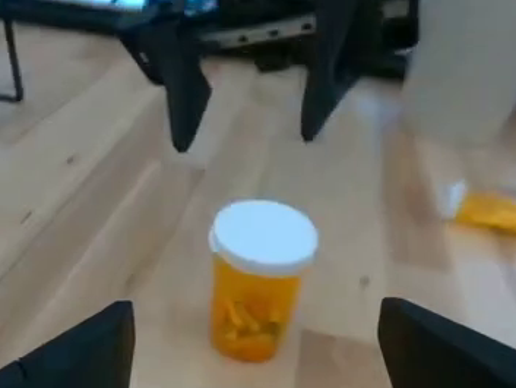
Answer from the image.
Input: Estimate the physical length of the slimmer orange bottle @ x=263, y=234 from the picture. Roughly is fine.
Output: 8cm
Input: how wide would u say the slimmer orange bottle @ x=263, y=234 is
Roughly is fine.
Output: 4cm
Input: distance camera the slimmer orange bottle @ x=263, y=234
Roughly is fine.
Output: 20cm
